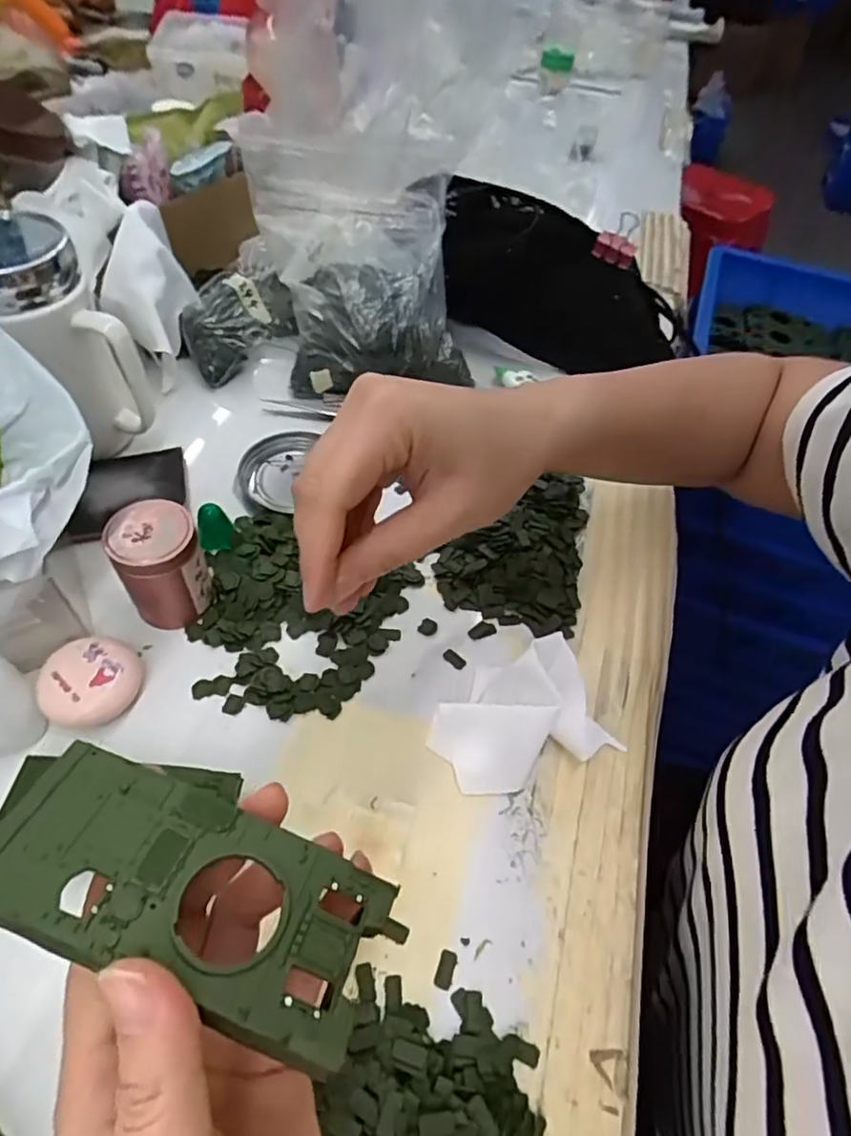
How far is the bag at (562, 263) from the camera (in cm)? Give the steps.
Endpoints: (443, 233), (681, 345)
Actual span ≈ 23.4 cm
Apparent span = √((681 − 443)² + (345 − 233)²) = 263 px
Focal length ≈ 600 px
Distance = focal length × actual span / apparent span = 600 × 23.4 / 263 = 53.4 cm
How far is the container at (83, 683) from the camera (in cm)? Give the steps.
Endpoints: (36, 681), (144, 681)
Actual span ≈ 5.7 cm
Apparent span = 144 − 36 = 108 px
Distance = focal length × actual span / apparent span = 600 × 5.7 / 108 = 31.7 cm
